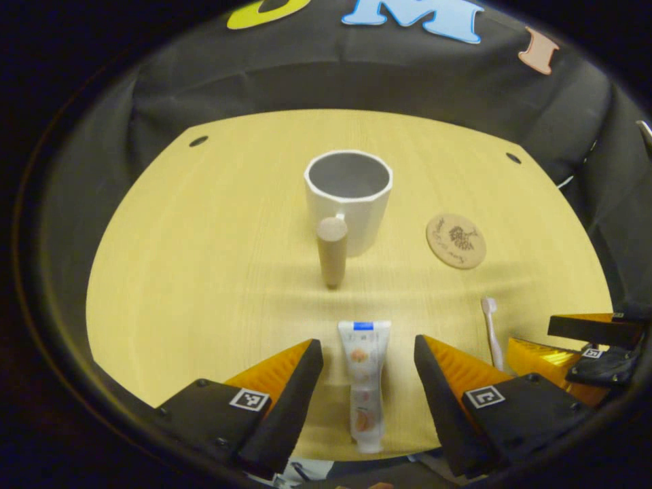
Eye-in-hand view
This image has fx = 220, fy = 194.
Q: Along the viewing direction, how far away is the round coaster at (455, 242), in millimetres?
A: 249 millimetres
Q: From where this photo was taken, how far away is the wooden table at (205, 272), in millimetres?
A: 233 millimetres
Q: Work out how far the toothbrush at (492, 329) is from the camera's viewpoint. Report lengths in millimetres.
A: 174 millimetres
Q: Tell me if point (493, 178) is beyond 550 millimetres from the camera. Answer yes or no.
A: No
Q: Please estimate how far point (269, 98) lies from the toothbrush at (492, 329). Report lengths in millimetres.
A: 757 millimetres
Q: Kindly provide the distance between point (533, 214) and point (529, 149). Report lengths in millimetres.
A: 451 millimetres
